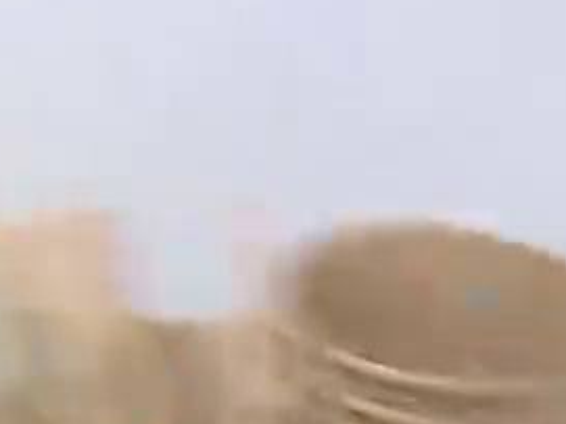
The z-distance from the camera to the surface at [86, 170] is 0.517 m.
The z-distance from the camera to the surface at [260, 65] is 0.502 m.
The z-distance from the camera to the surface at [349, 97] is 0.514 m.
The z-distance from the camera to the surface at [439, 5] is 0.498 m.
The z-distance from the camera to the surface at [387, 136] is 0.526 m.
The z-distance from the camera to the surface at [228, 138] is 0.517 m.
